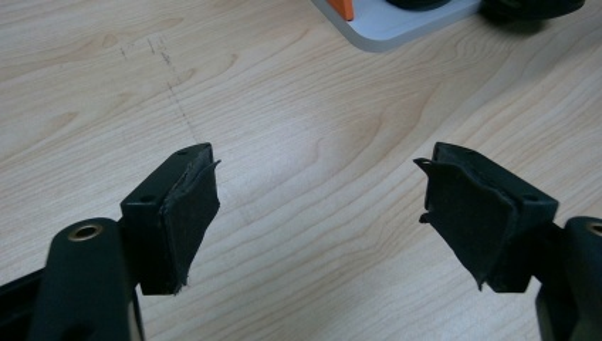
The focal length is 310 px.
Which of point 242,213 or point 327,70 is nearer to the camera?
point 242,213

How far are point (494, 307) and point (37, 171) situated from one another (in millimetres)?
270

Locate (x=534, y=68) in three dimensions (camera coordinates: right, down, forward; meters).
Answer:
(0.190, -0.082, 0.246)

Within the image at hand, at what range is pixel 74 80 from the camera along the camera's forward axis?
0.214 m

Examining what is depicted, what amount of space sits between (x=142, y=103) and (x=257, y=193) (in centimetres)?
10.5

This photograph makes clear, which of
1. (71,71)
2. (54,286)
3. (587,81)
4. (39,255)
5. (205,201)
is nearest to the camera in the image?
(54,286)

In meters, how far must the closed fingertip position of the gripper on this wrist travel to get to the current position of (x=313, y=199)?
0.072

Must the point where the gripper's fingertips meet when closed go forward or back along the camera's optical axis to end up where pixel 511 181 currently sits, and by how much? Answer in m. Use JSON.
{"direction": "back", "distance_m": 0.034}

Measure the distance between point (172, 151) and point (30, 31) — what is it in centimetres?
16.0

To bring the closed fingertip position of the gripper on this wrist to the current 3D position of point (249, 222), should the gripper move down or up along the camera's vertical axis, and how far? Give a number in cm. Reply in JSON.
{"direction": "down", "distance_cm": 2.3}

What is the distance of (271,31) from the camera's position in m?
0.248

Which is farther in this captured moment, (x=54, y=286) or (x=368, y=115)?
(x=368, y=115)

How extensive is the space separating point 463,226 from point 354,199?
3.87 inches

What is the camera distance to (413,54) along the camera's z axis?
0.246 metres

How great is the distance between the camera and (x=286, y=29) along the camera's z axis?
0.823ft

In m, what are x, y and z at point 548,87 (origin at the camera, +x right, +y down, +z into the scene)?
(0.195, -0.064, 0.238)

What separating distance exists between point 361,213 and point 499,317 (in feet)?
0.288

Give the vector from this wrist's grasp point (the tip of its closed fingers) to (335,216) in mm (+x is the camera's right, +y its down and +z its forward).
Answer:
(10, 21, 67)

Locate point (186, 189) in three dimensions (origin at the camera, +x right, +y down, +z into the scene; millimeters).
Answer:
(-31, 5, 83)

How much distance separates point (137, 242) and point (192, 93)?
162 millimetres

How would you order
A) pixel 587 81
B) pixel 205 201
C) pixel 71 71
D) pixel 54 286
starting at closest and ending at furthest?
pixel 54 286
pixel 205 201
pixel 71 71
pixel 587 81

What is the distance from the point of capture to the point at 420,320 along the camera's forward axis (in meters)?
0.156

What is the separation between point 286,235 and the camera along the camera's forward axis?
0.173 meters

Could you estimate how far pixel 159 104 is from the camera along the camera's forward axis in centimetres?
20.9

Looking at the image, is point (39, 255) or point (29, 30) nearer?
point (39, 255)

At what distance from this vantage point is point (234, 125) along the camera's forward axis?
204 mm

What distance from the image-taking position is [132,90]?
21.3 cm
